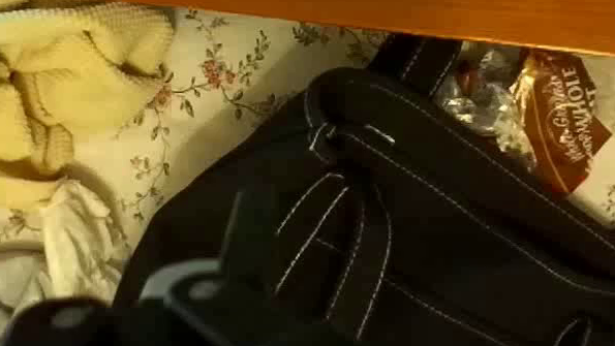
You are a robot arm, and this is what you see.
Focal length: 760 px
The Euclidean distance from the surface at x=242, y=64 to the black bag at x=462, y=262 measures 22.0 centimetres.
The surface at x=326, y=244 and the surface at x=173, y=312 are 43.7 centimetres apart.
In camera coordinates, the black bag at x=462, y=262 has a depth of 53.5 centimetres.
Seen from the camera, the surface at x=341, y=41 lies at a depth of 56.4 centimetres.
The distance between the lens and the surface at x=242, y=64 is 57.7 centimetres.
Of the surface at x=173, y=312 and the surface at x=326, y=244, the shallower in depth is the surface at x=173, y=312.
The distance from the camera to the surface at x=53, y=214 is 59.7 centimetres.
The range from the camera to the surface at x=91, y=287 is 59.1 centimetres.
